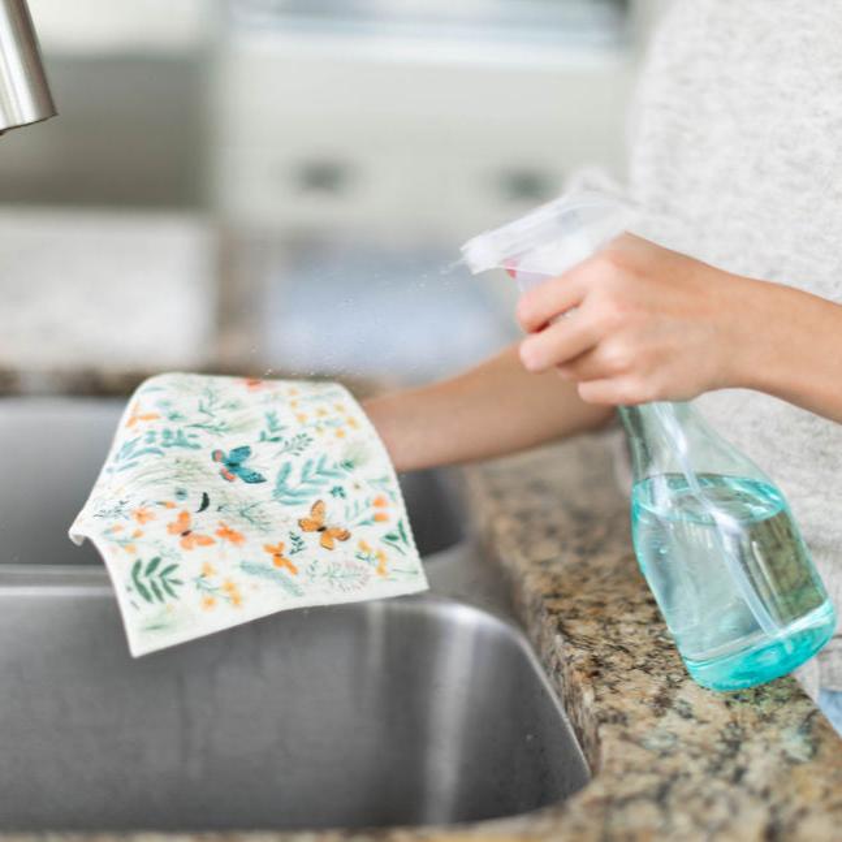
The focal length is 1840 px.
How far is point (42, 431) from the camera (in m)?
1.417
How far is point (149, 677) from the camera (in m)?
1.077
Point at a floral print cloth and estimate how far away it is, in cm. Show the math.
Location: (245, 506)
Opposite edges: (76, 519), (401, 499)
Size in the image = sqrt((401 - 76)**2 + (519 - 499)**2) = 326 px
Physical size ~ 17.0 cm
Depth = focal length * physical size / size in the image = 1840 * 17.0 / 326 = 96.0 cm
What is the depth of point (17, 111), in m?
0.887
